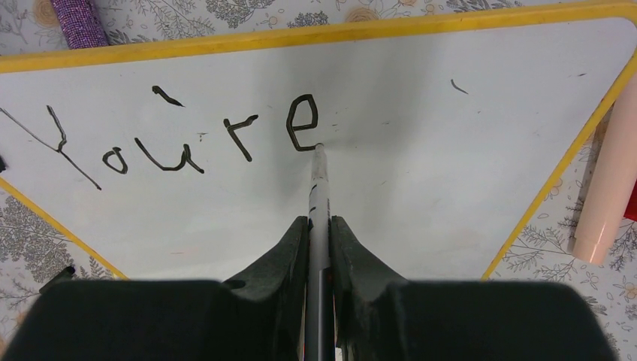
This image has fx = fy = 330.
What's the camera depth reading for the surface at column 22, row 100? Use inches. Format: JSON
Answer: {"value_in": 6.0}
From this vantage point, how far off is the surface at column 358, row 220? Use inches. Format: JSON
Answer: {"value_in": 9.3}
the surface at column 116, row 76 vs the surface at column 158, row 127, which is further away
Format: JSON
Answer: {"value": "surface at column 158, row 127"}
